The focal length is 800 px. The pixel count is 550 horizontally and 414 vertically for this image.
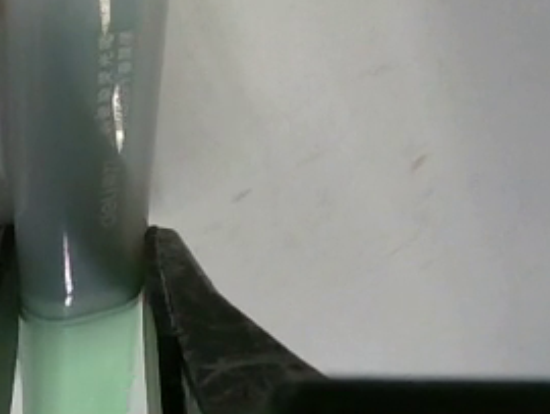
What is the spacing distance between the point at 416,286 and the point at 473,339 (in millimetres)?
47

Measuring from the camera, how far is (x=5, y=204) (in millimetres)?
137

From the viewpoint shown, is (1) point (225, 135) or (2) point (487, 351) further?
(2) point (487, 351)

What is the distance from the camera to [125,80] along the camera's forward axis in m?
0.119

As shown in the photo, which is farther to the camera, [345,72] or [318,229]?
[318,229]

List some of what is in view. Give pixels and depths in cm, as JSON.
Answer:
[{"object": "green highlighter", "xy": [86, 107], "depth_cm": 11.8}]

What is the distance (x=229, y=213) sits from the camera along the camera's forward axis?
0.167 metres

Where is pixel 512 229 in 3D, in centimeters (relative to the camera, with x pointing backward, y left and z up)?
(-22.1, -5.9, -0.5)

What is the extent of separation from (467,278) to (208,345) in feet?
0.492

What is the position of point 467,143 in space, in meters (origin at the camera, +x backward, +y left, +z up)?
(-0.186, -0.041, 0.014)

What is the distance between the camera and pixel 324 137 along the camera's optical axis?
16.3cm

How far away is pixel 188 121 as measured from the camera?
0.473ft

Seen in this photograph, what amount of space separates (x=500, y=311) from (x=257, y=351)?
174 mm

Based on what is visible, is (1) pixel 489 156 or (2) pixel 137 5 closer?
(2) pixel 137 5

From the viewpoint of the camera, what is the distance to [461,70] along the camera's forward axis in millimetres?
168

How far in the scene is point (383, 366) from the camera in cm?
24.3

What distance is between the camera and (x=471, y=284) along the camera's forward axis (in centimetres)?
23.2
